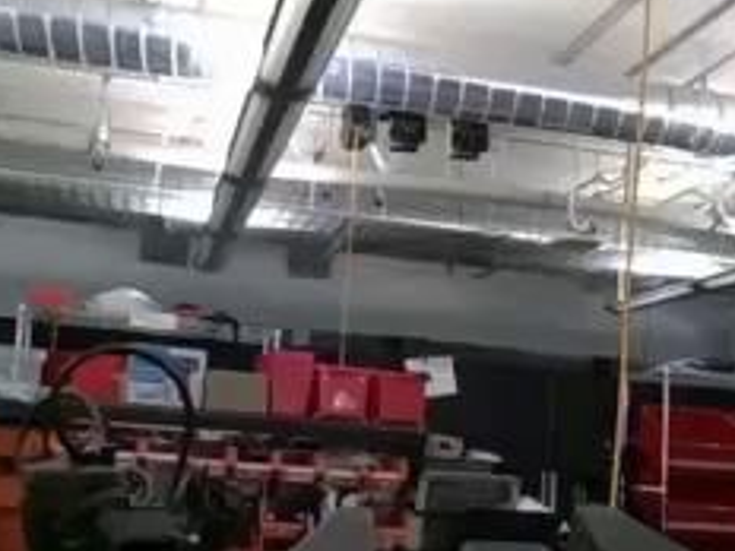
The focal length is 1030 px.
### Based on this photo, what's the distance between the point at 666,216 and the point at 416,166 in m?
roughly 1.24m

### How far away from the viewer does the point at 30,159 sit in m?
roughly 4.58m

### How far does the point at 261,305 lie from the point of view of this shot in m?
roughly 5.02m

### Does the camera see the point at 578,296 from a shorter distance than the point at 87,457? (Y/N)
N

